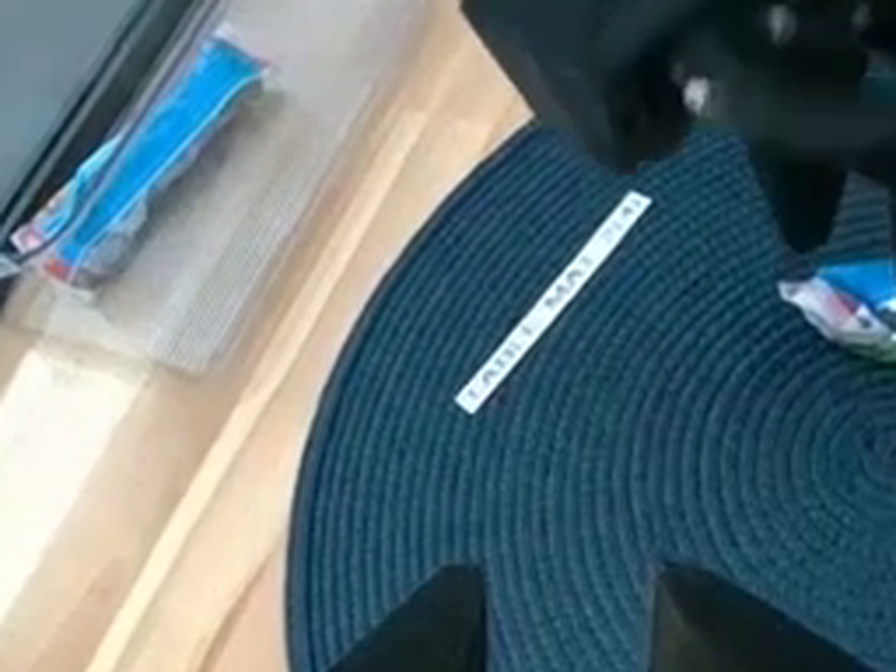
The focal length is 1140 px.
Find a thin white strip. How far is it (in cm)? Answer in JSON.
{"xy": [558, 295], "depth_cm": 38.7}
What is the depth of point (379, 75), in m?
0.481
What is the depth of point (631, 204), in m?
0.395
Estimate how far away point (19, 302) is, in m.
0.492
